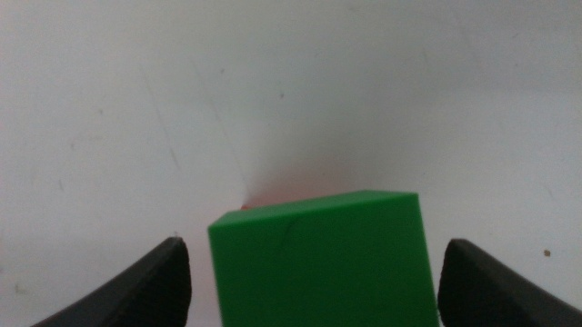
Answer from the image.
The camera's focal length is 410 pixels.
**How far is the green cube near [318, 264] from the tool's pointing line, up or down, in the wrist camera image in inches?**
0.4 in up relative to the gripper axis.

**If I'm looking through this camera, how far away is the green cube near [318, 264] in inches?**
Approximately 4.1 in.

